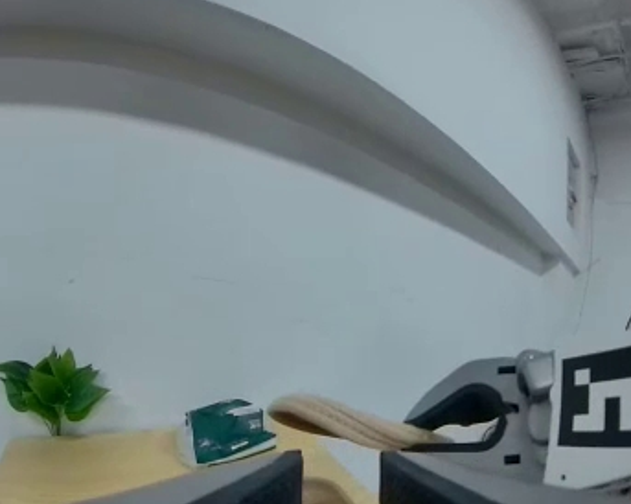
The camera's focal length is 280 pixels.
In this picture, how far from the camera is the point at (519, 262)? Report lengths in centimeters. Approx. 134.7 centimeters.
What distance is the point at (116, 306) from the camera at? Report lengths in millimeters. Approx. 462 millimeters.
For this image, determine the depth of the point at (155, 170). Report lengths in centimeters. Approx. 50.6 centimeters.
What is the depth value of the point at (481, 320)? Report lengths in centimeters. Approx. 111.4 centimeters.
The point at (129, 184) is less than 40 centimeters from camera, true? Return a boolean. False
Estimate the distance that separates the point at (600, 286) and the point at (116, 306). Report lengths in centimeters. Approx. 305.5 centimeters.
